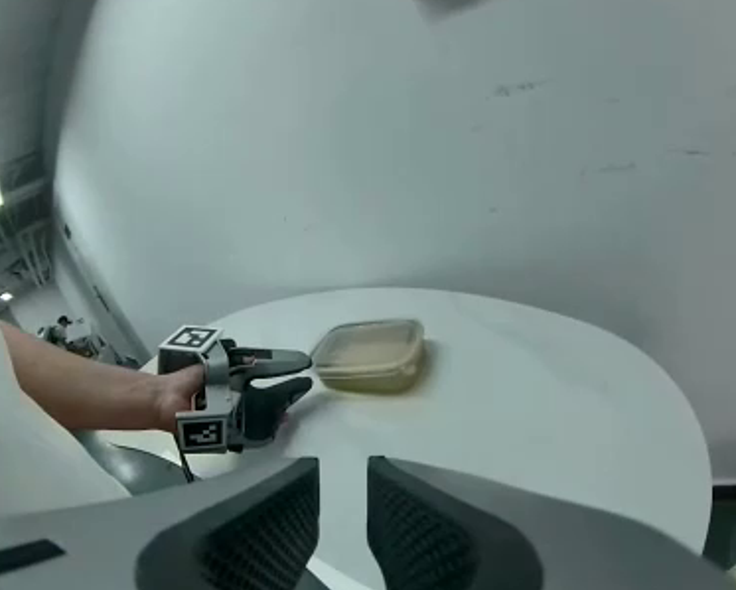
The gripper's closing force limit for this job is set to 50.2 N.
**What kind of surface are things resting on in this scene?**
They are on a white table with a rounded edge.

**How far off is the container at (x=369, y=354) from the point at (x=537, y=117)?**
Just about 43.0 cm.

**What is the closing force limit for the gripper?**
50.2 N

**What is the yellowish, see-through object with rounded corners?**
It is a food-storage-style container with a lid.

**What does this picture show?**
A person's hand wearing a gripper device with black-and-white markers reaches toward a lidded container on a white table, seen from between another gripper's dark fingers.

